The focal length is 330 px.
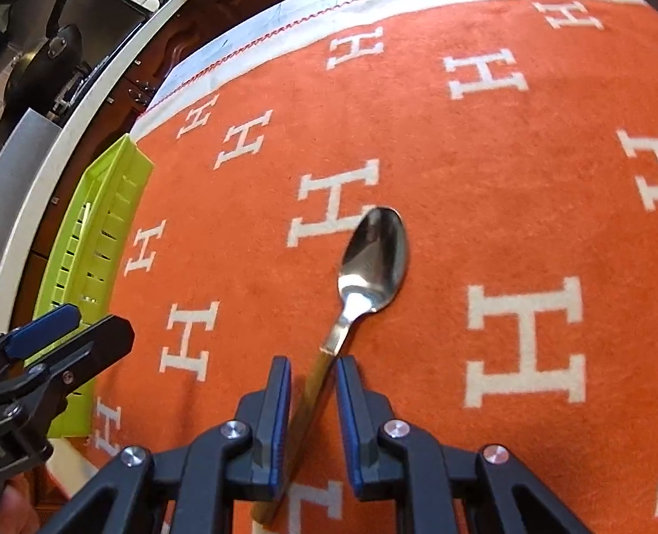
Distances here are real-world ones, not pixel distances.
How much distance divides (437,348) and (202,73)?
0.416m

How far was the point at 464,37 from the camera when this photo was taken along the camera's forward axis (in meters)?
0.168

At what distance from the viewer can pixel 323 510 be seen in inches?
4.17

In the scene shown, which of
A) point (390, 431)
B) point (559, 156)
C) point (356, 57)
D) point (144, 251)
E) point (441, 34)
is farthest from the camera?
point (144, 251)

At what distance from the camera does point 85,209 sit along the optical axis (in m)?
0.312

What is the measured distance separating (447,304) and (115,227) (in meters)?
0.281

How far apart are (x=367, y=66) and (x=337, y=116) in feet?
0.168

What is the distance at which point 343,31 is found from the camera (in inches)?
9.15

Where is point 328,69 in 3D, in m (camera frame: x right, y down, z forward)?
(0.001, -0.149, 0.216)

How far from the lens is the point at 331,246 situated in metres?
0.153

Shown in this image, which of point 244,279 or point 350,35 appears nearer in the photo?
point 244,279

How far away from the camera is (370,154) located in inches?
6.46

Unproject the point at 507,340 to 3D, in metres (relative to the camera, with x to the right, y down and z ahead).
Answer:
(0.064, 0.025, 0.103)

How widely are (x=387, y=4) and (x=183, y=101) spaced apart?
10.18 inches

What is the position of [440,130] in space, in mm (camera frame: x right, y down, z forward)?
(57, -69, 150)

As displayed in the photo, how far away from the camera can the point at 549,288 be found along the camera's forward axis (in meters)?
0.102

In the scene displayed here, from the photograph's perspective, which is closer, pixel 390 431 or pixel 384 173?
pixel 390 431

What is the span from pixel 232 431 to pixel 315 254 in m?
0.098

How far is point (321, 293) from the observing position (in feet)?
0.481

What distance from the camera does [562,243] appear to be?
10.4 cm

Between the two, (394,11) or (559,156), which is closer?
(559,156)

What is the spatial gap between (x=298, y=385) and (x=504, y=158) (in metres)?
0.136

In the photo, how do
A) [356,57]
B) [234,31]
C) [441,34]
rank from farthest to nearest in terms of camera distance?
1. [234,31]
2. [356,57]
3. [441,34]
